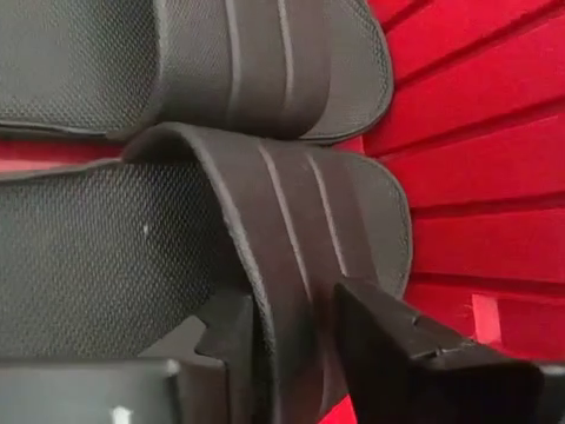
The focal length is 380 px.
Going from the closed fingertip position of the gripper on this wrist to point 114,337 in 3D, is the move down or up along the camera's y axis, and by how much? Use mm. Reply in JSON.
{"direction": "down", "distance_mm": 23}

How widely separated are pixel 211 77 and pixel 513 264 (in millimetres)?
136

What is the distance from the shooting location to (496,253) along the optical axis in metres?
0.162

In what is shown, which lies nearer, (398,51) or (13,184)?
(13,184)

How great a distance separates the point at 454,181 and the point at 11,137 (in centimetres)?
17.7

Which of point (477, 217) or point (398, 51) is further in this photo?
point (398, 51)

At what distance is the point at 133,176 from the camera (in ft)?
0.419

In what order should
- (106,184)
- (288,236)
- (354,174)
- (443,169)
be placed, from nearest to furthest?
(288,236) → (106,184) → (354,174) → (443,169)

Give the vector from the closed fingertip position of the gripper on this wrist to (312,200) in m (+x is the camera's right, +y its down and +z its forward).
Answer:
(0.006, -0.023, 0.007)

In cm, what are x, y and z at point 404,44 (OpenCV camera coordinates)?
(5.9, -8.2, 19.0)

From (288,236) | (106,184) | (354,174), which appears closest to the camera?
(288,236)

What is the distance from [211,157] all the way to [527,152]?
123mm

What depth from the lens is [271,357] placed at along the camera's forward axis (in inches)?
3.42

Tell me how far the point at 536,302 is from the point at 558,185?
1.77 inches

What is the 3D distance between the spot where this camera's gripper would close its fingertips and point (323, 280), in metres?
0.008

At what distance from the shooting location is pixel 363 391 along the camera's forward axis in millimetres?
80

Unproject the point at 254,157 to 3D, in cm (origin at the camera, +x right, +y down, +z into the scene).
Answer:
(-0.8, -1.5, 10.5)

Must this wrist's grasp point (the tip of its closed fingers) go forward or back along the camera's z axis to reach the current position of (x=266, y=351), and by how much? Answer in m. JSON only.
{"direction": "back", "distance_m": 0.022}

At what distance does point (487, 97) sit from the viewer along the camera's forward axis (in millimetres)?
159

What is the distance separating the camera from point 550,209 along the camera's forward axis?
0.475 ft

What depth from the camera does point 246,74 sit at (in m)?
0.120

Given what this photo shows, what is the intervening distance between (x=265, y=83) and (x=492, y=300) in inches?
5.11

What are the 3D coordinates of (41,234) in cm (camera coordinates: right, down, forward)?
(-7.9, 0.8, 12.0)

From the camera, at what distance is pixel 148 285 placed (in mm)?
129

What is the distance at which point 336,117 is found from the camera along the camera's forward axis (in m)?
0.175

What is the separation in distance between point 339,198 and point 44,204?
0.324ft

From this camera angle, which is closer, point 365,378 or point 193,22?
point 365,378
